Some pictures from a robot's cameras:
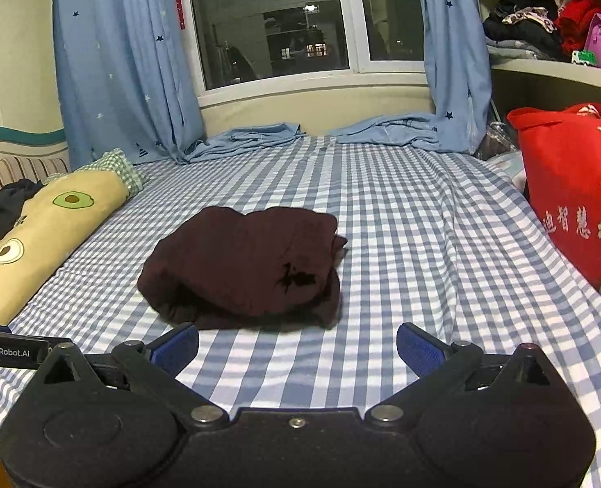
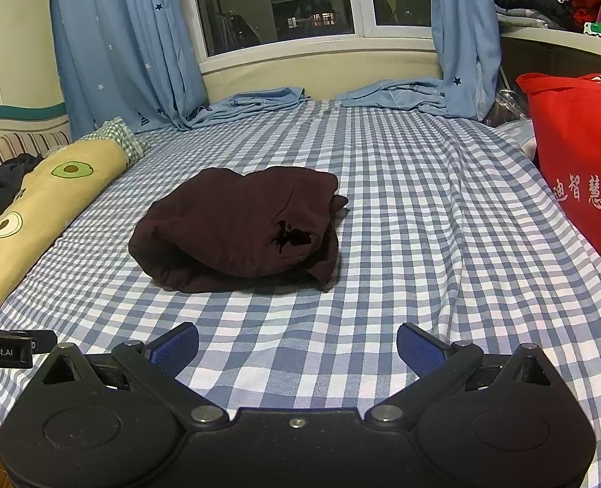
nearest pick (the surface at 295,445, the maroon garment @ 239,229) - the surface at 295,445
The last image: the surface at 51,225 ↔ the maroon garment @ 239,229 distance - 0.653 meters
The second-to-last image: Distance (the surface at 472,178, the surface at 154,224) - 0.895 meters
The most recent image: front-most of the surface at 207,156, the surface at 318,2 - the surface at 207,156
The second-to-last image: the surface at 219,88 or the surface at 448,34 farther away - the surface at 219,88
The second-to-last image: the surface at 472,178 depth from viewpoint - 0.739 meters
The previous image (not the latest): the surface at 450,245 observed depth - 0.487 meters
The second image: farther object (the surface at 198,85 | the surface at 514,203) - the surface at 198,85
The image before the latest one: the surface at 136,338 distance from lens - 0.435 meters
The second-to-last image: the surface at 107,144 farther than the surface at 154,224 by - 0.639 meters
